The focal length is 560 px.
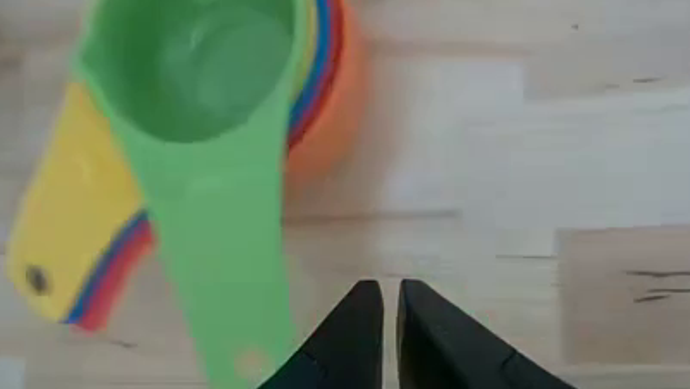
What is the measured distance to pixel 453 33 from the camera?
0.206 m

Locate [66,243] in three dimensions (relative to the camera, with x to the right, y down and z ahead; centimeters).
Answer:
(-8.6, 1.5, 17.0)

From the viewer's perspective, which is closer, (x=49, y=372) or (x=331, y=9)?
(x=331, y=9)

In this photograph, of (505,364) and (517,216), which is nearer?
(505,364)

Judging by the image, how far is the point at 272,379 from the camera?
66 mm

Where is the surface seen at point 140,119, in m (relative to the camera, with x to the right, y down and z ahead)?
(-0.063, -0.023, 0.170)

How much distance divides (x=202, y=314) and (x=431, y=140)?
3.99 inches

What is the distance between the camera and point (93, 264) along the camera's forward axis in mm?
168

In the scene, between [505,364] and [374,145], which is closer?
[505,364]

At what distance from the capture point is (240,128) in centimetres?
15.1

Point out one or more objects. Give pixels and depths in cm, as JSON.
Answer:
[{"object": "green handle", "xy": [224, 267], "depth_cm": 15.4}]

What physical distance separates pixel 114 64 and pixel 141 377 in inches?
4.93

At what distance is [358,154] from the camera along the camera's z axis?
0.209 m

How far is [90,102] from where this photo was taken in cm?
16.6

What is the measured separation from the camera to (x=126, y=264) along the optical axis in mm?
168

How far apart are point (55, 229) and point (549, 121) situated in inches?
6.55

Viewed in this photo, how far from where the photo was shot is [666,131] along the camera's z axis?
186 millimetres

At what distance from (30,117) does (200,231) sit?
0.144 m
